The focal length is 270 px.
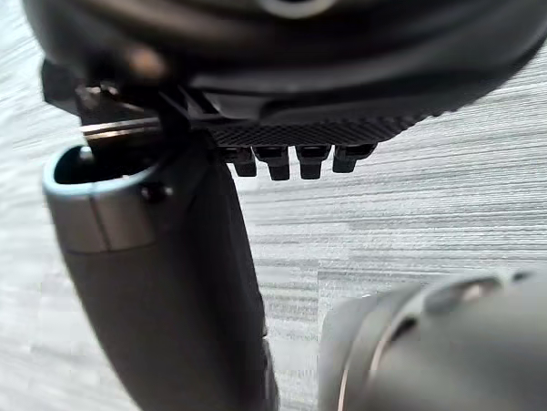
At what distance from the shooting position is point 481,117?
541 mm

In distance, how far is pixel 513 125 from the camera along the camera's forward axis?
0.515m

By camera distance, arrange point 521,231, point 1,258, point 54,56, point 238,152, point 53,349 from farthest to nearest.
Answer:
1. point 1,258
2. point 53,349
3. point 521,231
4. point 238,152
5. point 54,56

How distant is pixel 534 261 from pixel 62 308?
3.945 ft

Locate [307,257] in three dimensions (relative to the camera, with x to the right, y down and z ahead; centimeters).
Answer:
(7.5, 11.6, 60.5)

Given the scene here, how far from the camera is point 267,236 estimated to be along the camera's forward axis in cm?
65.4

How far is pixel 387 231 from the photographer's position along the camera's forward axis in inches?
21.91

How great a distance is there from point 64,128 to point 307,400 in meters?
1.261

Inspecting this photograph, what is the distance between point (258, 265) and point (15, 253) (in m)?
0.996

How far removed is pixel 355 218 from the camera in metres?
0.587

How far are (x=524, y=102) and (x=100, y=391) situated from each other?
1202 millimetres

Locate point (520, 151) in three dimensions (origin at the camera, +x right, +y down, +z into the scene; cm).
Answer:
(46.2, -10.1, 50.1)

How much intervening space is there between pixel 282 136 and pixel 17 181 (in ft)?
4.903

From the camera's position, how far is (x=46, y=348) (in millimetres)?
843

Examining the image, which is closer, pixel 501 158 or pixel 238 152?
pixel 238 152

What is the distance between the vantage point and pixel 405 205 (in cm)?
55.5

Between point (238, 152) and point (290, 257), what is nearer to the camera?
point (238, 152)

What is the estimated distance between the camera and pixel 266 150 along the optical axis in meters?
0.099

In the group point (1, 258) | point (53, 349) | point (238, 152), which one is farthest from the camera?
point (1, 258)

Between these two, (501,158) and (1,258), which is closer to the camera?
(501,158)

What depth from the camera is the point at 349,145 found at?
0.091 metres

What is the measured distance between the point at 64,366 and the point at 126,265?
106.1 cm

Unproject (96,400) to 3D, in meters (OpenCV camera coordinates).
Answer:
(-0.477, 0.526, 0.729)
